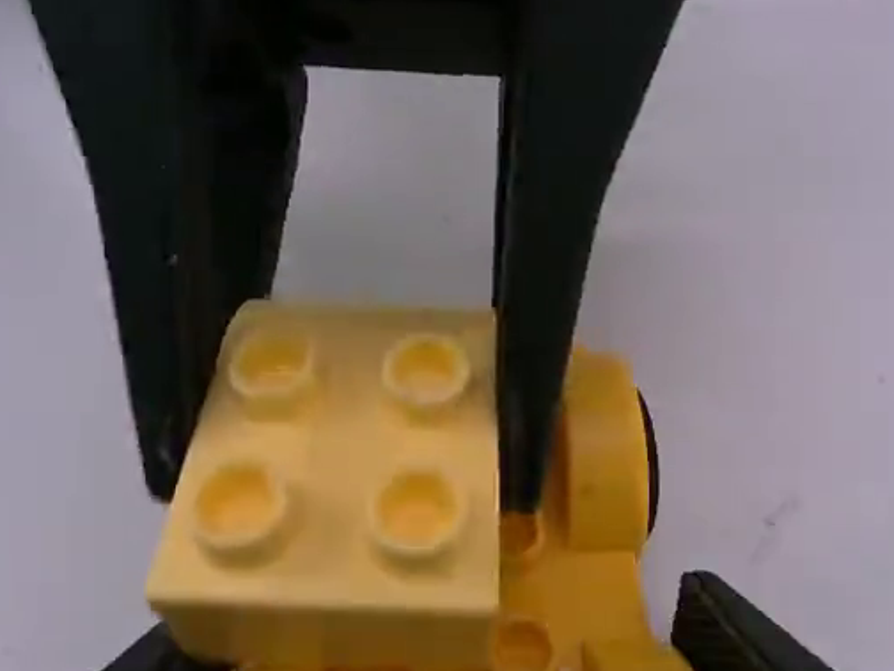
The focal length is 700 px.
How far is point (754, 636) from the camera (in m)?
0.075
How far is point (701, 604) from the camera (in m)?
0.084
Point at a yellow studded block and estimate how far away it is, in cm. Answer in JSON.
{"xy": [330, 540], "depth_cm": 6.8}
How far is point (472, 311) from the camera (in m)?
0.087
